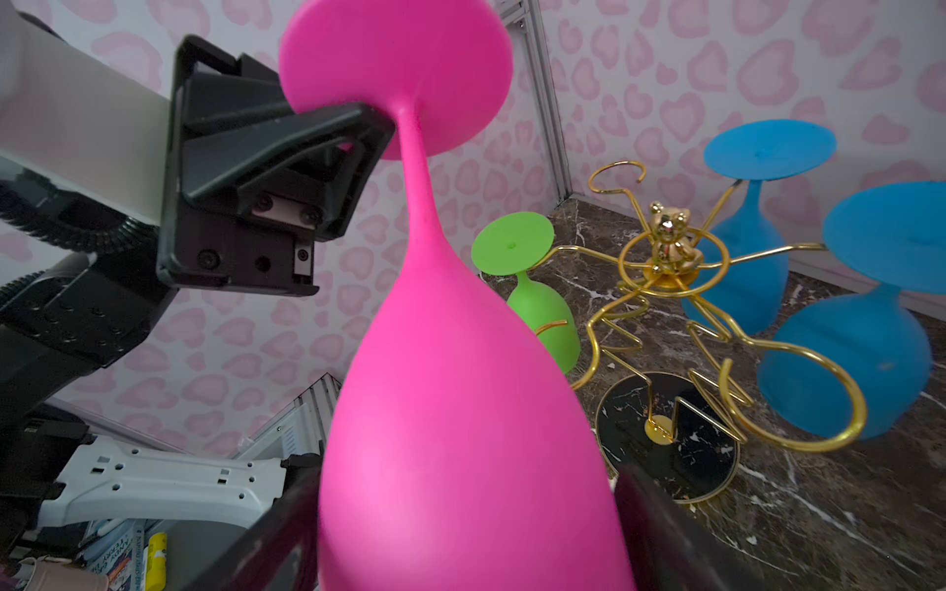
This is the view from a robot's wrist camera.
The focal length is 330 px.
Prompt: I'm teleoperating. How do I nudge the gripper in its own frame to get to the bowl @ (461, 409)?
(1) left by 1 millimeter, down by 38 millimeters, back by 11 millimeters (2) left by 1 millimeter, up by 38 millimeters, back by 11 millimeters
Response: (2) left by 1 millimeter, up by 38 millimeters, back by 11 millimeters

